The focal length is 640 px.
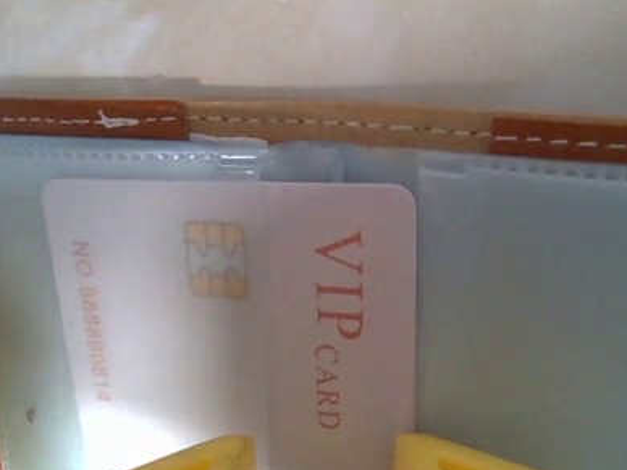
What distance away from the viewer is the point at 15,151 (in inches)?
3.88

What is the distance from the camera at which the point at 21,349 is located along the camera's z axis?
0.11m

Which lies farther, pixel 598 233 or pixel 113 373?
pixel 113 373

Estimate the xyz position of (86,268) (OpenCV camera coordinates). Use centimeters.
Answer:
(-3.5, 0.5, 9.9)

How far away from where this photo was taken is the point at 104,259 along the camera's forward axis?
0.10 metres

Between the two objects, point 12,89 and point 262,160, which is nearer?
point 262,160

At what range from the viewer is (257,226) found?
3.43 inches

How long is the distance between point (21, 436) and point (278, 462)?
2.01 inches

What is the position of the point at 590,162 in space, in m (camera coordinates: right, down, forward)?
(0.033, -0.009, 0.075)

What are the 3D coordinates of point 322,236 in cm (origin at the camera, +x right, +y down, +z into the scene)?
(0.1, 0.0, 8.5)

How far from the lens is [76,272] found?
100 mm

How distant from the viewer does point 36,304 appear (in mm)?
105

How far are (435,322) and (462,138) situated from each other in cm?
2.4

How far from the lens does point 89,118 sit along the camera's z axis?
0.315 ft

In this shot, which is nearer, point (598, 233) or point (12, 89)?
point (598, 233)

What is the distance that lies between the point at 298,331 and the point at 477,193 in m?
0.03

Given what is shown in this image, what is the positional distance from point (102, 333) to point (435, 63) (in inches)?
2.57

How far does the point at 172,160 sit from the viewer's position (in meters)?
0.09

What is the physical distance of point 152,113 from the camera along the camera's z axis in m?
0.09
